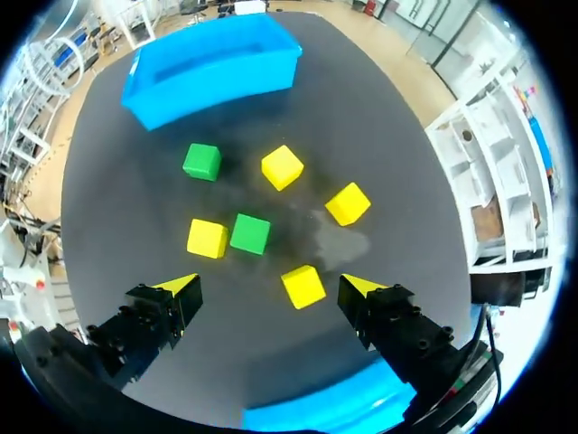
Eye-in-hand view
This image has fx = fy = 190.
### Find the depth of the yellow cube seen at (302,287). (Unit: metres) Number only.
0.153

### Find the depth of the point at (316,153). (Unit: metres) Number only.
0.211

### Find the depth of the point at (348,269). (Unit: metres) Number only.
0.186

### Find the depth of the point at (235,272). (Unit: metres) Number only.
0.181

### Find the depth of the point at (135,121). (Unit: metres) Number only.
0.213

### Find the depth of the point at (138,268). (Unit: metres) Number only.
0.175

